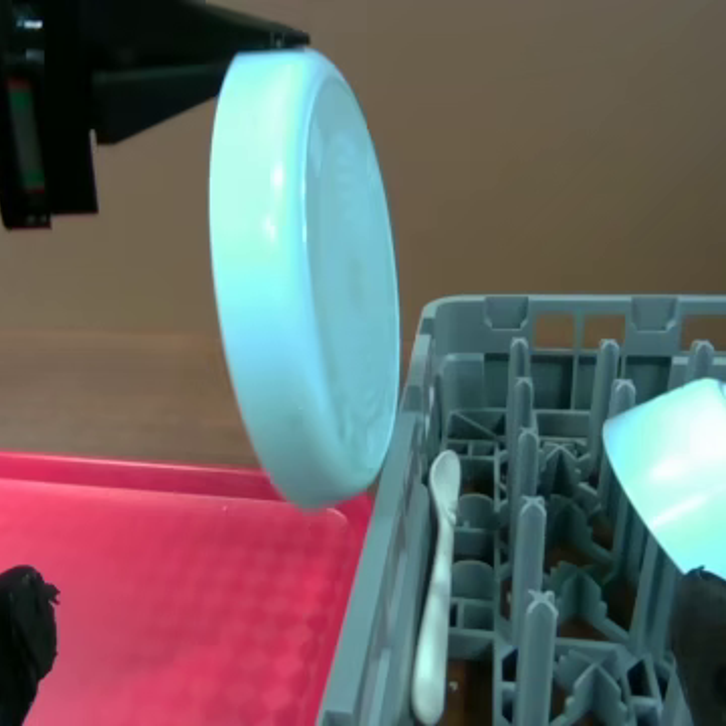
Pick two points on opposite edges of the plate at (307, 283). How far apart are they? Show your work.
Real size ≈ 14.9 cm
Edge pixels: (285, 52), (326, 505)
Size in pixels = sqrt((326 - 285)^2 + (505 - 52)^2) = 455 px
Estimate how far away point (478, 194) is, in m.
0.585
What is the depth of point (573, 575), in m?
0.305
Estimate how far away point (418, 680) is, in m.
0.267
